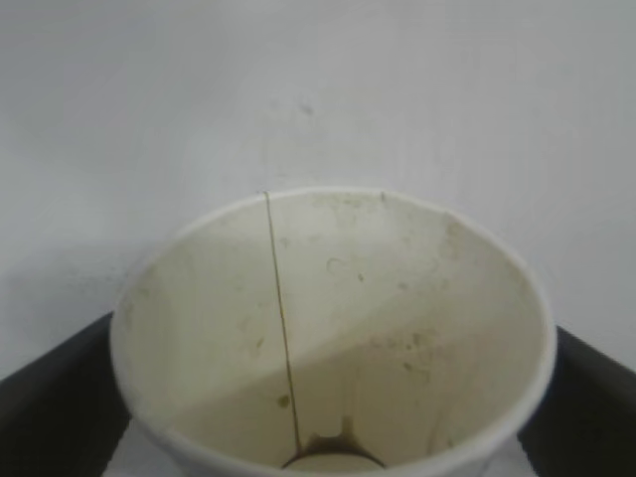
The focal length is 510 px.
Relative to the camera, the point at 566,220 sits at a depth of 17.5cm.
Looking at the point at 99,346 and the point at 380,66, what sits nearer the lens is the point at 99,346.
The straight-line distance between the point at 99,346 and the point at 380,66 is 10.6cm.
